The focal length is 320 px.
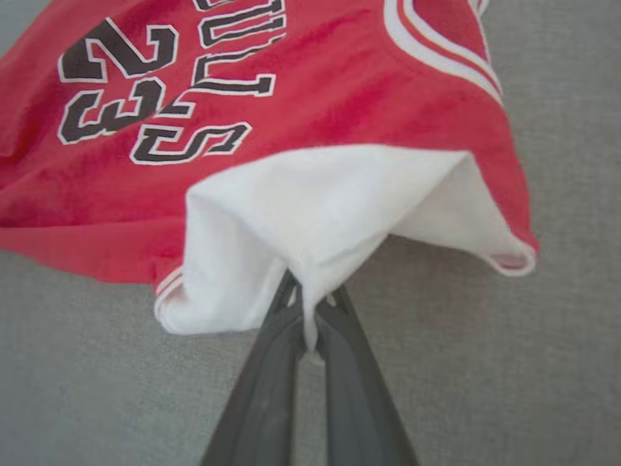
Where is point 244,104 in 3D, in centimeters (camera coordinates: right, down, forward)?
(-3.5, -6.8, 16.7)

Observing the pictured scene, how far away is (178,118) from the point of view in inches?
6.82

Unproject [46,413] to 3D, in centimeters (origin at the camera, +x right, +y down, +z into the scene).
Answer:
(-14.0, 9.5, 16.6)

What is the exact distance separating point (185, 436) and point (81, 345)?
0.248ft

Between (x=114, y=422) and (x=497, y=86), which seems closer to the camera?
(x=497, y=86)

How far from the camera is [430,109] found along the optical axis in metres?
0.13

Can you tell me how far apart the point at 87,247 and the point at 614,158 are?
245 mm

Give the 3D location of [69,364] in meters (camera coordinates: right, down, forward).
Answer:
(-0.126, 0.068, 0.165)

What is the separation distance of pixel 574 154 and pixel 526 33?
0.241 feet

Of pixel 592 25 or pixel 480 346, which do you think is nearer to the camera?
pixel 480 346

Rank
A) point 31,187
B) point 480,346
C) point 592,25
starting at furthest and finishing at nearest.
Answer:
1. point 31,187
2. point 592,25
3. point 480,346

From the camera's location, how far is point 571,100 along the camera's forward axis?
0.13 metres

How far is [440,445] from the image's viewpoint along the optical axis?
111 mm

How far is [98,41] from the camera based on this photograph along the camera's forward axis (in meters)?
0.20

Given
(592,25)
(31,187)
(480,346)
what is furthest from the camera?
(31,187)

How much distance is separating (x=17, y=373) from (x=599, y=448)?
0.27m

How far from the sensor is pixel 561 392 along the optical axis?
104 mm

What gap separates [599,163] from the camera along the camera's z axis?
0.12 metres

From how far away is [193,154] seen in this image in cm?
16.5

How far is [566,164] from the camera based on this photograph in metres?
0.12

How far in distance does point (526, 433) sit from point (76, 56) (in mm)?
306

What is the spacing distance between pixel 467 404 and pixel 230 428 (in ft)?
0.31

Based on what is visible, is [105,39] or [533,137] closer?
[533,137]
